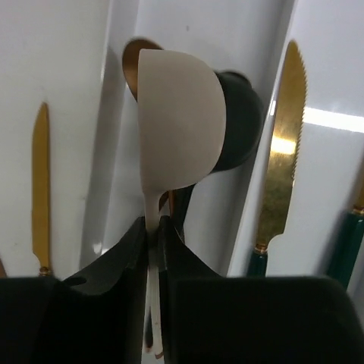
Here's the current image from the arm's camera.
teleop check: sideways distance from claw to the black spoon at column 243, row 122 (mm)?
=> Right: 39mm
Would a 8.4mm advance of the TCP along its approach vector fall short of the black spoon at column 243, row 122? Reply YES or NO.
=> YES
